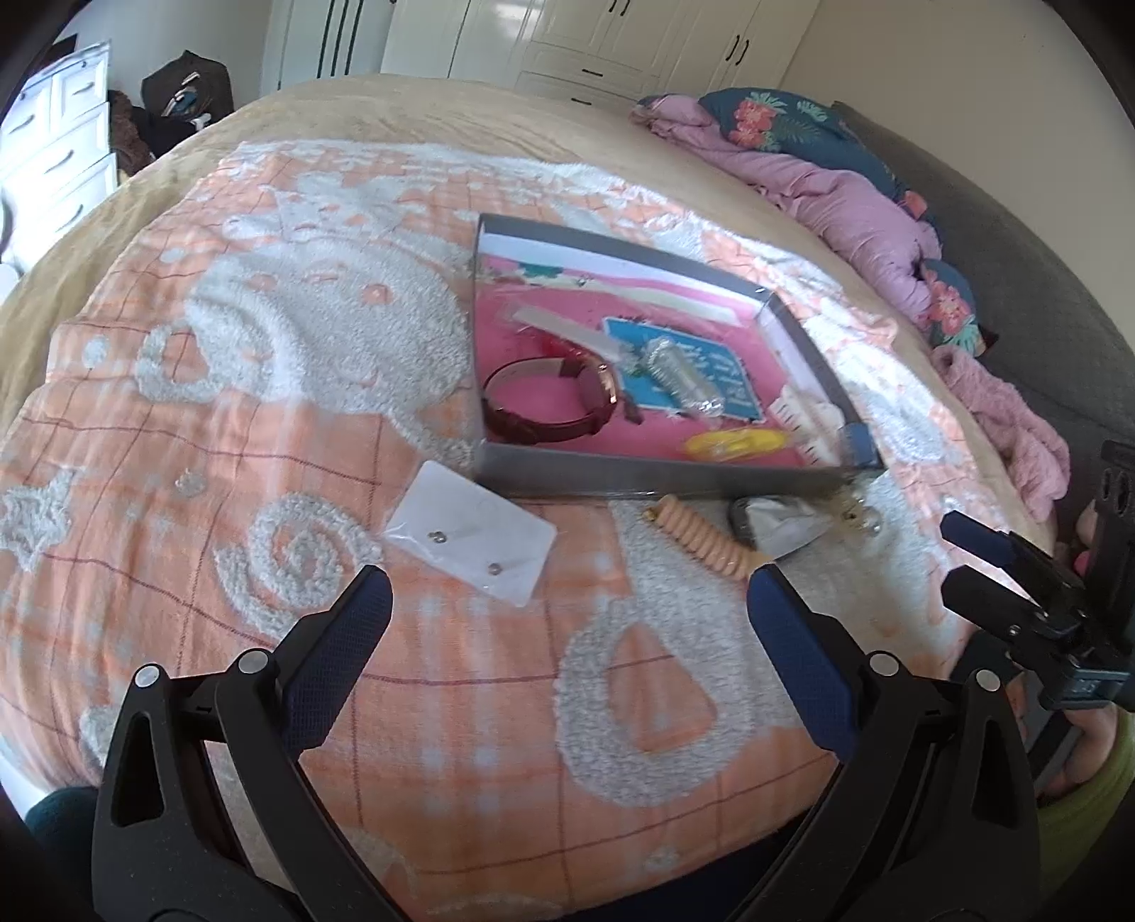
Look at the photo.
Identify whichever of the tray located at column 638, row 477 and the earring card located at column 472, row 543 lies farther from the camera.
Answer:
tray
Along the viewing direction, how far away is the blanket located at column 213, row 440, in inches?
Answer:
6.5
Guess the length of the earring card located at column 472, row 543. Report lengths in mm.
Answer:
64
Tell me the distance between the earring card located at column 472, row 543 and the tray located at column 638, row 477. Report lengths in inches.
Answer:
3.3
